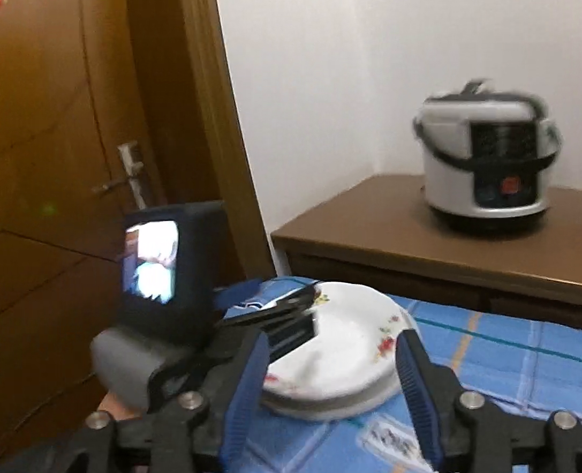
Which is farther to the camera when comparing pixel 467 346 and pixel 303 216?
pixel 303 216

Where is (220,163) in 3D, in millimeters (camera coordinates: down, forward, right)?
(-108, 471, -106)

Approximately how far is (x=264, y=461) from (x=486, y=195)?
386mm

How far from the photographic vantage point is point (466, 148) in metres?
0.355

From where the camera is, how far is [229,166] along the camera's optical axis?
1.581 feet

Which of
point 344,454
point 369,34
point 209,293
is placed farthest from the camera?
point 369,34

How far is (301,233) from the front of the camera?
539 mm

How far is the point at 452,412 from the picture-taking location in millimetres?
65

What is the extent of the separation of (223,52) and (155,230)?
15.14 inches

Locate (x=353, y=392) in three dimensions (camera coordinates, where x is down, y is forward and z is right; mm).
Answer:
(130, 248, 50)

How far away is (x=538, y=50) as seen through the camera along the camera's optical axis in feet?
1.406

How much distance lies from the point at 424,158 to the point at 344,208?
7.91 inches

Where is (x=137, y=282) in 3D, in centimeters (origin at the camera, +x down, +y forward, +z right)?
(2.4, 16.3, -8.4)

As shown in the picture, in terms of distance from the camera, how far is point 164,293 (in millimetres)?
152

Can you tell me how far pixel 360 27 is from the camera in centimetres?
66.6

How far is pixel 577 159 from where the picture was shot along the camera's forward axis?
1.509 ft

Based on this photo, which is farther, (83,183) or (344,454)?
(83,183)

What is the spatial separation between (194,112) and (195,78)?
0.052 m

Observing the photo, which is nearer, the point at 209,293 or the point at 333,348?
the point at 209,293

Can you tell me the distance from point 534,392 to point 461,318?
0.127 metres

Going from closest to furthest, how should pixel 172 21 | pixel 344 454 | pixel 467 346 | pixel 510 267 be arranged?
pixel 344 454 < pixel 467 346 < pixel 510 267 < pixel 172 21

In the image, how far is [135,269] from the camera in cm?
16.7

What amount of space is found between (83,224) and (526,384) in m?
0.664
